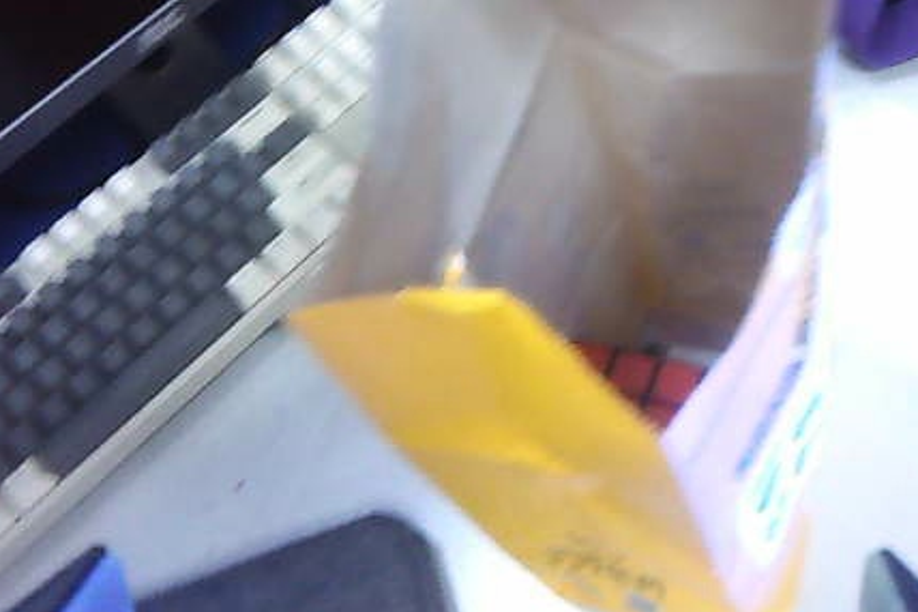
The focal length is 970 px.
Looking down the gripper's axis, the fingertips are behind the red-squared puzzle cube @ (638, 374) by 26 cm.
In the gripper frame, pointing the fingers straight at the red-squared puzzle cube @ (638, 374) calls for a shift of 3 cm to the right and 20 cm down.
